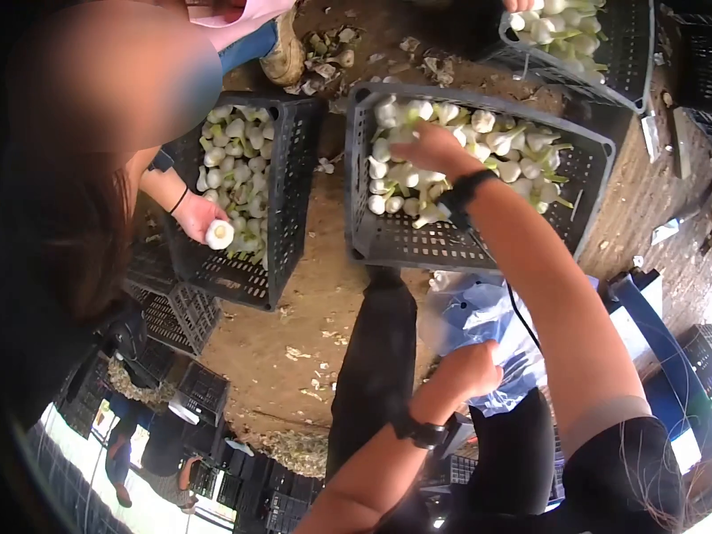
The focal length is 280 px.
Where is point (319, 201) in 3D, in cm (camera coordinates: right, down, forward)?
(-9.5, -16.2, 67.5)

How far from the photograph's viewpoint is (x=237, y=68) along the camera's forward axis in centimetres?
48.3

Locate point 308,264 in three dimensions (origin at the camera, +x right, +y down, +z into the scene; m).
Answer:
(-0.140, -0.008, 0.799)

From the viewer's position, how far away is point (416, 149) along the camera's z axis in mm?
359

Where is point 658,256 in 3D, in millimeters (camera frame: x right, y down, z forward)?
(902, -42, 441)

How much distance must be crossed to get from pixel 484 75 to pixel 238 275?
0.728m

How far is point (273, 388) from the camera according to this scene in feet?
4.284

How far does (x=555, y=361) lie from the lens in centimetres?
18.2

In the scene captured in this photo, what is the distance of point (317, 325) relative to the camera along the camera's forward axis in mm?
958

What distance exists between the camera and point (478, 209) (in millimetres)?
300

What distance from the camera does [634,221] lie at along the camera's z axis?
41.8 centimetres

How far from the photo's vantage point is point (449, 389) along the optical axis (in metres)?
0.301

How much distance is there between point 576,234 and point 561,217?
66 mm

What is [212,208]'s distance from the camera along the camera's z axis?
47.8cm

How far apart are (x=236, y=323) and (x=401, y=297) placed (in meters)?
0.741

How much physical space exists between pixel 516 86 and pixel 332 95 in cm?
39.9
